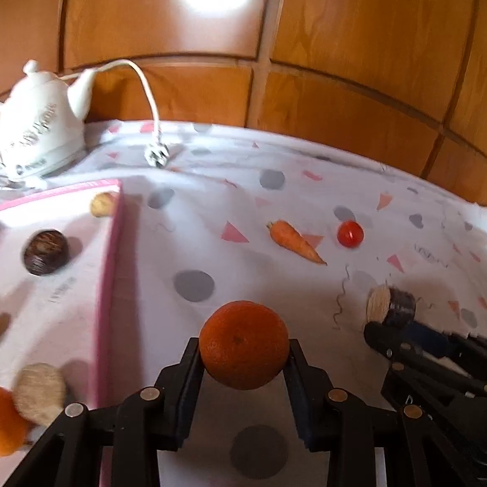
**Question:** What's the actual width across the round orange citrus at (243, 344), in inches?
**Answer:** 1.4 in

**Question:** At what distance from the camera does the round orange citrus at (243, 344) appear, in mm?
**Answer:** 95 mm

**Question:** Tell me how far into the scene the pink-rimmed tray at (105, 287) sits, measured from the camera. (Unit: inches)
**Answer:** 5.8 in

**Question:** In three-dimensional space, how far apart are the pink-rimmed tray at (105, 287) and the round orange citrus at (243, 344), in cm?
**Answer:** 10.3 cm

